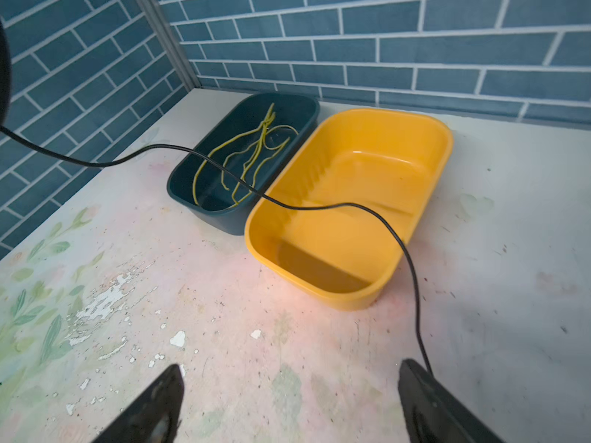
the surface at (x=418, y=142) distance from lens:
33cm
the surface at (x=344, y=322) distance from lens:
26cm
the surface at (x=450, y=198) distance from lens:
31cm
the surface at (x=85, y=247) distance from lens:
44cm
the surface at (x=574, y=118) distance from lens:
35cm
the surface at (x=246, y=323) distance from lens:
28cm
